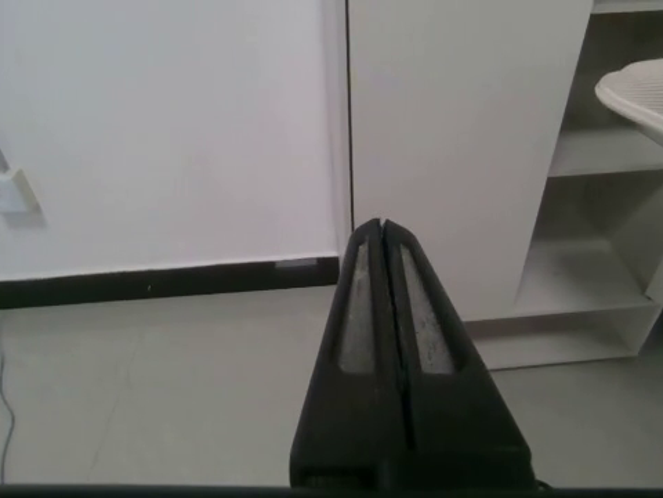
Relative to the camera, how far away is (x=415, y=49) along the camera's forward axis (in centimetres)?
38.1

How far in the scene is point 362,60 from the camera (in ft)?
1.250

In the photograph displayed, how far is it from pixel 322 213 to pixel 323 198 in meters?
0.027

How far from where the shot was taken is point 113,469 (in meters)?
0.573

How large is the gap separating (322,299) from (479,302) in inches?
11.30

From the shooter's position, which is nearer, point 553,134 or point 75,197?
point 553,134

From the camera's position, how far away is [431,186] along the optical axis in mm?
460

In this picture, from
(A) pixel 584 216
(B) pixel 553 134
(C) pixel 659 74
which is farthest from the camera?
(A) pixel 584 216

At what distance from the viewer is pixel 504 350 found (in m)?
0.676

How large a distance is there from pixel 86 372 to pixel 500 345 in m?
0.629

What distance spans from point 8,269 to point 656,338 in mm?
1051

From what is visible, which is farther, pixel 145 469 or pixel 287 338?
pixel 287 338

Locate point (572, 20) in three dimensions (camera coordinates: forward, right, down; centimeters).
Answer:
(37.7, 20.5, -19.5)

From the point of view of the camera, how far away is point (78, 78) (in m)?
0.591

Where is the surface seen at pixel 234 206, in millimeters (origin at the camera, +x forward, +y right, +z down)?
(707, -152, -65)

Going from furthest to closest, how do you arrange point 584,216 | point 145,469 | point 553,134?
1. point 584,216
2. point 145,469
3. point 553,134

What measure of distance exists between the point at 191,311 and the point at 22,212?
287mm

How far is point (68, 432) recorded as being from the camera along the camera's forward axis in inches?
24.19

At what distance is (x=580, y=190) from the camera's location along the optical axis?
0.729 meters

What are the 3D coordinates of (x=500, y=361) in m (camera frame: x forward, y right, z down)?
(0.667, 0.254, 0.169)

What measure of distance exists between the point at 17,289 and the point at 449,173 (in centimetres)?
71.6

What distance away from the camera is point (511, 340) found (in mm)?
686

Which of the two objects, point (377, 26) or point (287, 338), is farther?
point (287, 338)
